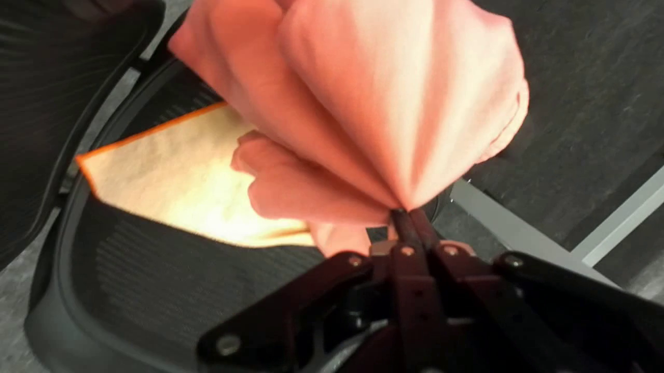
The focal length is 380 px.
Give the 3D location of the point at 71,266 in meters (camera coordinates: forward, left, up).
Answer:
(0.493, 0.339, -0.102)

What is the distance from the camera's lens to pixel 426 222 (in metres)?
0.152

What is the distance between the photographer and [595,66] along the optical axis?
3.207 feet

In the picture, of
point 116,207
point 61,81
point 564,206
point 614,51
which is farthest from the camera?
point 564,206

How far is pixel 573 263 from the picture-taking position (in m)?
0.575

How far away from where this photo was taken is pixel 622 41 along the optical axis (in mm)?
967

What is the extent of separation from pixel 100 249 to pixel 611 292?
54.4 centimetres

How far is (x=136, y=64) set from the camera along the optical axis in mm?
446

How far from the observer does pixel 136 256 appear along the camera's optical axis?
0.502 m

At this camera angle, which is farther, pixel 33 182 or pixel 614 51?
pixel 614 51

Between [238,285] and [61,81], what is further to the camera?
[238,285]

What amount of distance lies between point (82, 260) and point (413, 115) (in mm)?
509

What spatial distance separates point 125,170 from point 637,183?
4.312 ft

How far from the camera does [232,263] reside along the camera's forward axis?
1.742 feet

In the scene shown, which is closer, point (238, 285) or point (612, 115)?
point (238, 285)

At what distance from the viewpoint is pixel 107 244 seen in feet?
1.615

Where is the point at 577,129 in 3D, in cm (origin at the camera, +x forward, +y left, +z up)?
(103.0, -66.0, 15.5)

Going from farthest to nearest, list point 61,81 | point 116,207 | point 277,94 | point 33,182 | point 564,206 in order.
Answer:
point 564,206 > point 116,207 > point 33,182 > point 61,81 > point 277,94

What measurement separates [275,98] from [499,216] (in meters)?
0.629

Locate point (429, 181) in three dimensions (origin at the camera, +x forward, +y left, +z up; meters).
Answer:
(0.155, -0.039, 0.002)

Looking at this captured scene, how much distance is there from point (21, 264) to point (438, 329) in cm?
116.3

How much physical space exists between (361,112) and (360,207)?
0.158 ft

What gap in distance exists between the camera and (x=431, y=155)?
153mm
